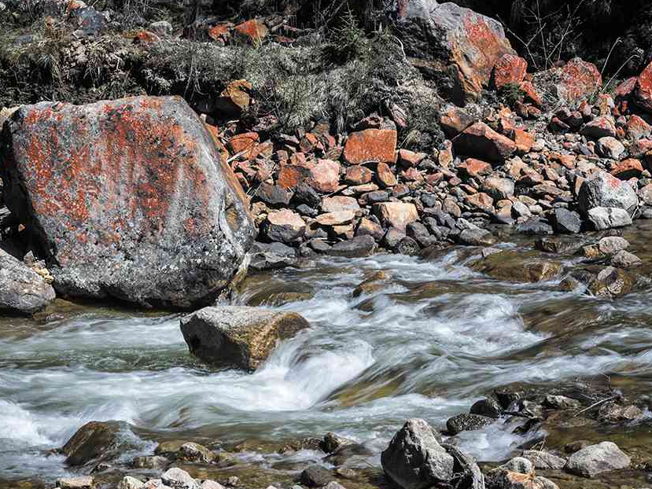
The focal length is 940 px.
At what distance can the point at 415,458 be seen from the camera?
3.62 m

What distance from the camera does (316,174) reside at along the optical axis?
29.3 ft

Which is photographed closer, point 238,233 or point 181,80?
point 238,233

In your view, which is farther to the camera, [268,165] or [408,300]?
[268,165]

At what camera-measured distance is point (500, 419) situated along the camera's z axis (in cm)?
441

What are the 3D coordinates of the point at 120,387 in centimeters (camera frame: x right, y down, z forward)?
(-117, 82, 530)

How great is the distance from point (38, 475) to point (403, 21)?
7.93 meters

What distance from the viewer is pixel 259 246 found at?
8189 mm

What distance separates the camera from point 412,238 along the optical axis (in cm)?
827

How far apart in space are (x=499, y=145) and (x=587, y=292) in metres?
3.07

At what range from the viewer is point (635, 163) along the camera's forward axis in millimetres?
9282

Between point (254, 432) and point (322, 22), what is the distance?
28.8 feet

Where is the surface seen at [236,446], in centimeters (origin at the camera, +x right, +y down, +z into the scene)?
(-42, 94, 432)

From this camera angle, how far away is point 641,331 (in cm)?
570

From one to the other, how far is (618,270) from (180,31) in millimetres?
7443

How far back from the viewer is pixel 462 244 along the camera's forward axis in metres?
8.24

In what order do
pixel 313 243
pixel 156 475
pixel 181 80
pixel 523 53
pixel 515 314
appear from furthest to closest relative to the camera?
1. pixel 523 53
2. pixel 181 80
3. pixel 313 243
4. pixel 515 314
5. pixel 156 475

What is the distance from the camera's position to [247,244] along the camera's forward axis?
736 cm

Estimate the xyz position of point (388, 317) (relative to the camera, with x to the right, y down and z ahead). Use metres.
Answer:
(0.43, 0.51, 6.48)

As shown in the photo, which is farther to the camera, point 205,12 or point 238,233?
point 205,12

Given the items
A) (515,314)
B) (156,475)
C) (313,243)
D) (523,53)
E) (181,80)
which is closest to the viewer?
(156,475)

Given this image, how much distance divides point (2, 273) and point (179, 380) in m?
2.18

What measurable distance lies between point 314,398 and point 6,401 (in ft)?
5.55
